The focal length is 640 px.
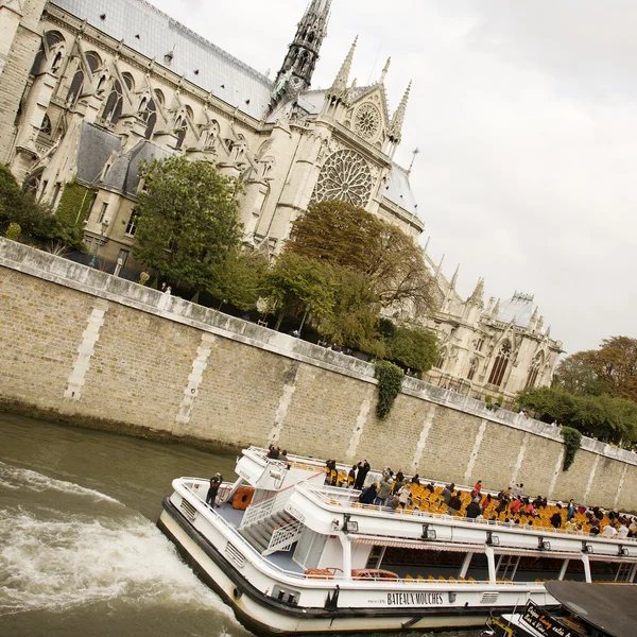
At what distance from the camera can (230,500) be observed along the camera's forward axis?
42.8 feet

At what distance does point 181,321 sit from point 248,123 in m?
29.2

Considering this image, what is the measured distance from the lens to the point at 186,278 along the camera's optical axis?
26.0 meters

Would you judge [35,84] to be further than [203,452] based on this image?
Yes

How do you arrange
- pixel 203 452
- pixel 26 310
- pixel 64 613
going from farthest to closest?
pixel 203 452
pixel 26 310
pixel 64 613

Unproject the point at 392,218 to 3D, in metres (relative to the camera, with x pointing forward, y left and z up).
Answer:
(49.00, -5.61, 7.63)

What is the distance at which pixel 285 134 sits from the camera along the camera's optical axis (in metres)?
40.2

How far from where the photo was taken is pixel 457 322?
1818 inches

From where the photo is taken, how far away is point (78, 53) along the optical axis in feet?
115

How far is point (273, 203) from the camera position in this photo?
39250 millimetres

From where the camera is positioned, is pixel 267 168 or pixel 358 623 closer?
pixel 358 623

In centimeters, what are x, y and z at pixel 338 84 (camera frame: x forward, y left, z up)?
(4006, -122, 1455)

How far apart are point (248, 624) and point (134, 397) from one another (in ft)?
28.4

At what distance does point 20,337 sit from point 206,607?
27.7 ft

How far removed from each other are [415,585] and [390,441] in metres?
11.8

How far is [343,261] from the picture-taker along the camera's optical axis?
32625mm

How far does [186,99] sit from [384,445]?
27.7 m

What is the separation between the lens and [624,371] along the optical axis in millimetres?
55906

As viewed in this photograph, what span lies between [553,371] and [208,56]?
36044 millimetres

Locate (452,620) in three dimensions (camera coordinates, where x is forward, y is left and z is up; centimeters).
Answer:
(1220, -254, -572)

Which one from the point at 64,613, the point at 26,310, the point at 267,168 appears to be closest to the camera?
the point at 64,613

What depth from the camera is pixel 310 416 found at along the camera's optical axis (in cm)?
2077
